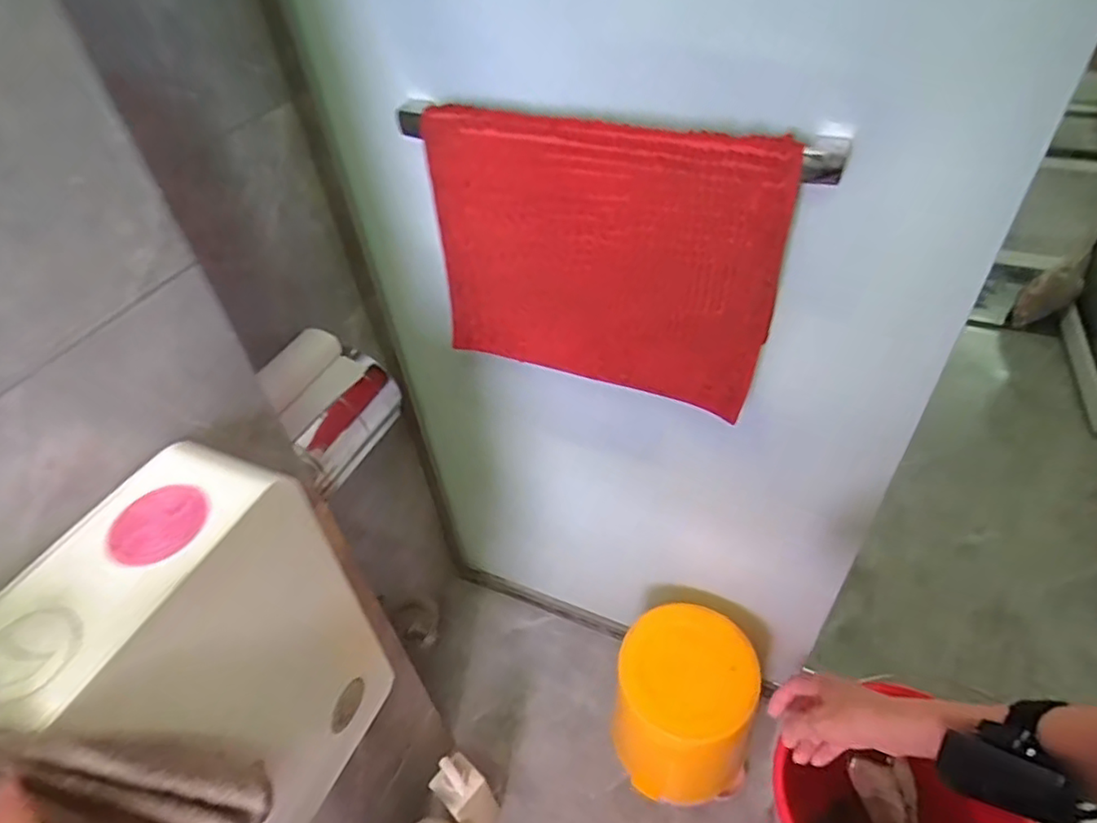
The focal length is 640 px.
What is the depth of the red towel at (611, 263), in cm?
70.4
